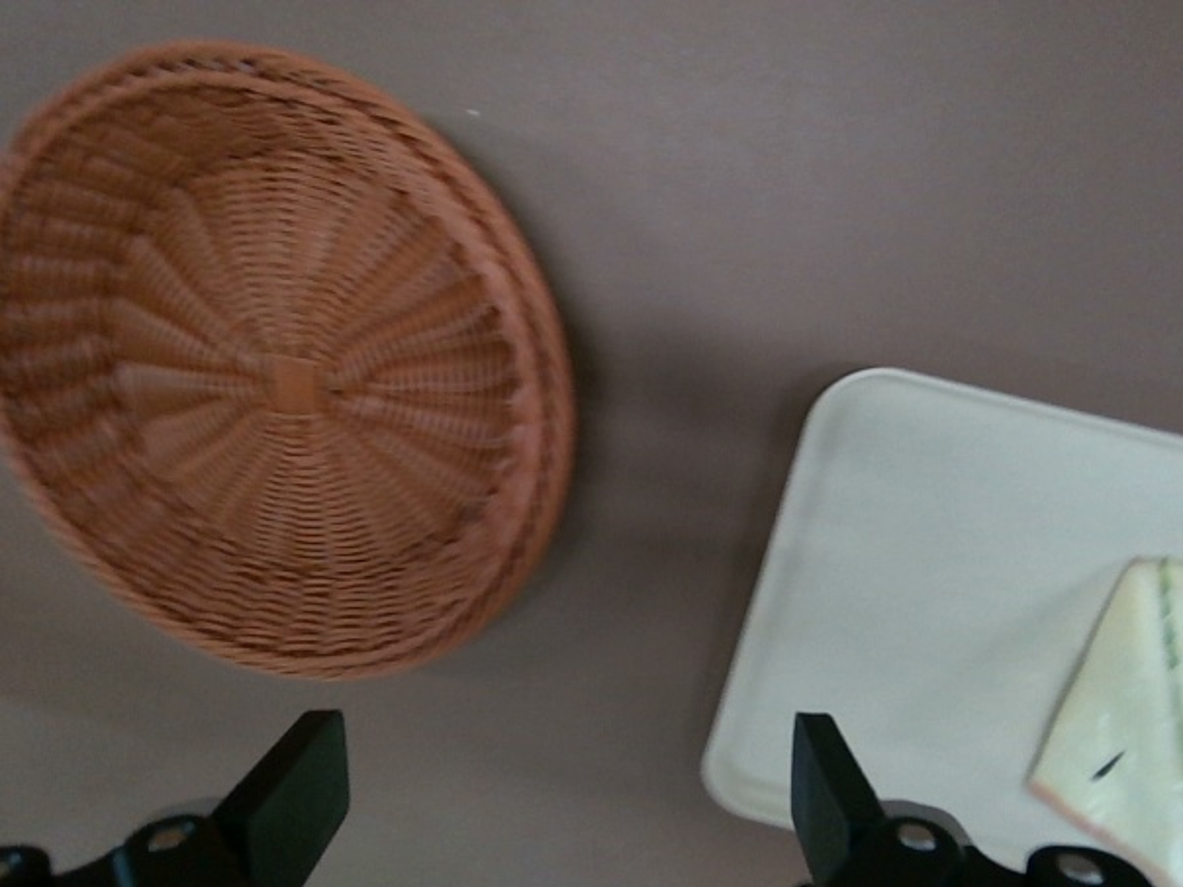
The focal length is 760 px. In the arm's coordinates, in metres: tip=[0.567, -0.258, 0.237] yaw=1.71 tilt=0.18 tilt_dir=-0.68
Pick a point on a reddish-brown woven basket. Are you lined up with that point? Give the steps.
Reddish-brown woven basket: pixel (284, 371)
Where the gripper would land: (666, 453)
Offset right in the picture ≈ -0.193 m
Offset up in the picture ≈ 0.041 m
Picture right, in the arm's axes = (cos(yaw), sin(yaw)) = (cos(1.71), sin(1.71)) = (-0.139, 0.990)
Picture up, in the arm's axes = (-sin(yaw), cos(yaw)) = (-0.990, -0.139)
Move = offset right × picture right + offset up × picture up = -0.193 × (-0.139, 0.990) + 0.041 × (-0.990, -0.139) = (-0.014, -0.197) m
Target = tip + move = (0.567, -0.258) + (-0.014, -0.197) = (0.553, -0.455) m
Length of the move = √((-0.014)² + (-0.197)²) = 0.197 m
Lined up (within 0.02 m)? 0.197 ≥ 0.02, so no
